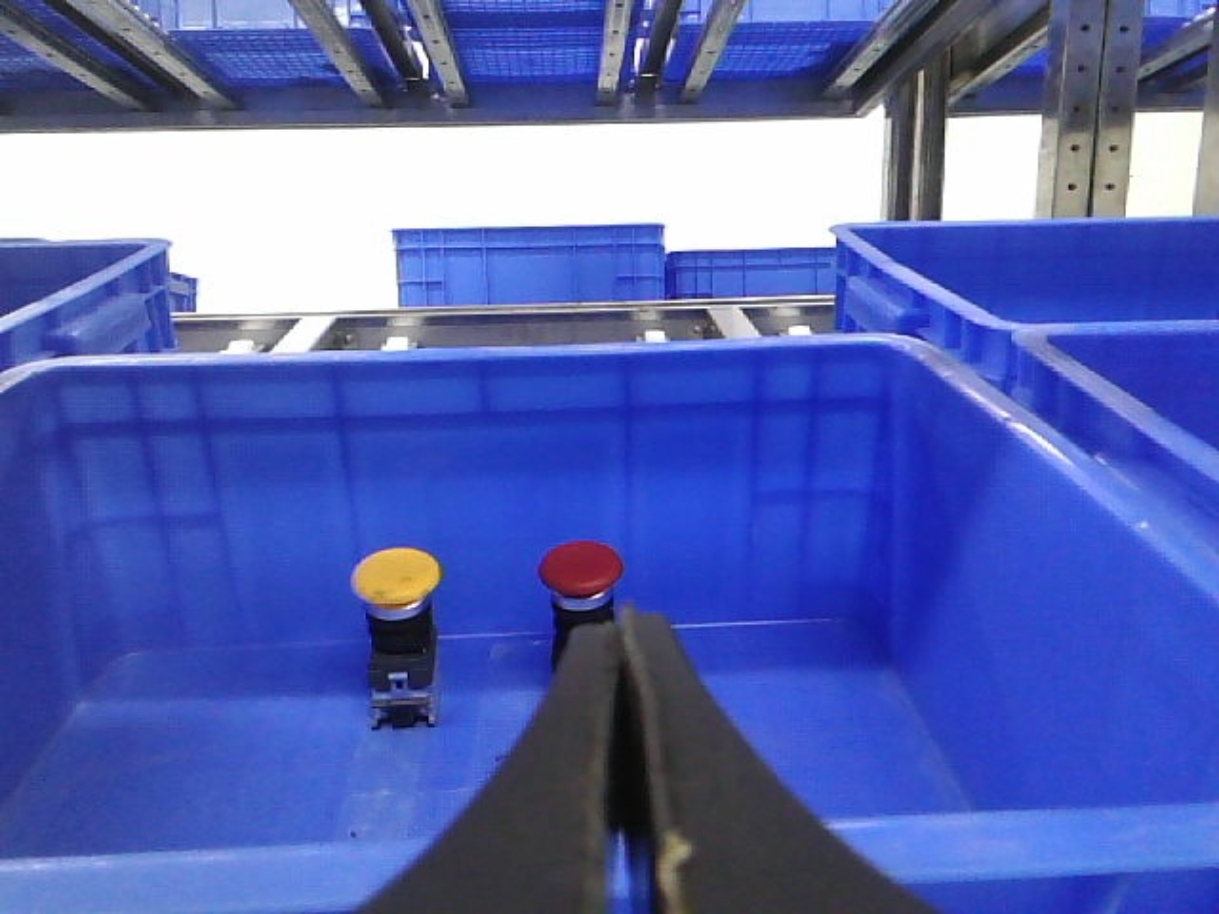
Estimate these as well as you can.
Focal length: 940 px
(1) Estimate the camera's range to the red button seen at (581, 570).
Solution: 0.423 metres from the camera.
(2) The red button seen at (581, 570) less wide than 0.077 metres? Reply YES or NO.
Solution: YES.
